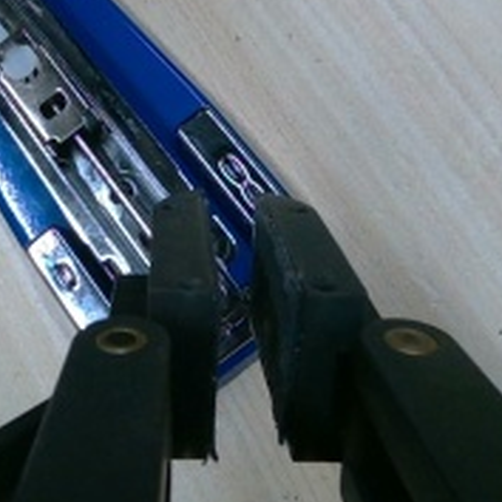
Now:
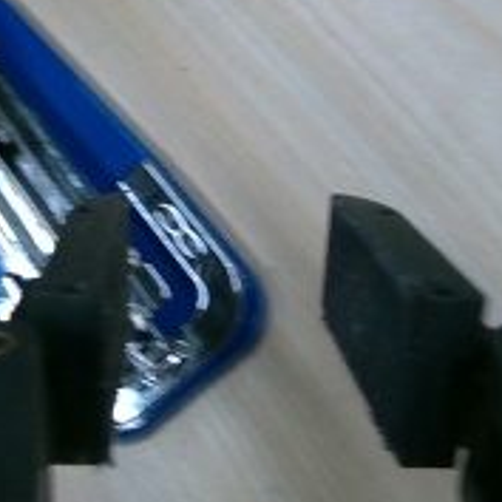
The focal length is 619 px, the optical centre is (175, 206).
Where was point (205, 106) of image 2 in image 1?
[257, 81]
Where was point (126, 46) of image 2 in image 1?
[176, 7]
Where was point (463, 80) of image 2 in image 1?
out of view
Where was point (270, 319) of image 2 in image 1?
hidden
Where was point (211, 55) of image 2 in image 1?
[269, 26]
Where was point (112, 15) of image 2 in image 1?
out of view
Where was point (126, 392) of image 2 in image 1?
hidden
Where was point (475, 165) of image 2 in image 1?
out of view
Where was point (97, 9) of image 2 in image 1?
out of view
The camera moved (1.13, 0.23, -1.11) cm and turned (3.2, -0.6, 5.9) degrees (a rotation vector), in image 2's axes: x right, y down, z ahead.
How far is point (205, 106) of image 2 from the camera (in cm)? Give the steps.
Match in image 1: (257, 81)
Lens distortion: small
Without the rotation = (257, 81) rotated by (-3.2, 0.6, -5.9) degrees = (251, 108)
Shift in x = 251 − 205 = 46 px
Pixels from centre = 251 − 175 = 76 px
Depth = (focal length × move right − pixels from centre × move ahead) / shift = (619 × 1.13 − 76 × (-1.11)) / 46 = (699.47 − (-84.36)) / 46 = 783.83 / 46 = 17.0 cm
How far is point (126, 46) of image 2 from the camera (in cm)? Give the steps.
Match in image 1: (176, 7)
Lens distortion: small
Without the rotation = (176, 7) rotated by (-3.2, 0.6, -5.9) degrees = (164, 45)
Shift in x = 164 − 126 = 38 px
Pixels from centre = 164 − 175 = -11 px
Depth = (focal length × move right − pixels from centre × move ahead) / shift = (619 × 1.13 − (-11) × (-1.11)) / 38 = (699.47 − 12.21) / 38 = 687.26 / 38 = 18.1 cm
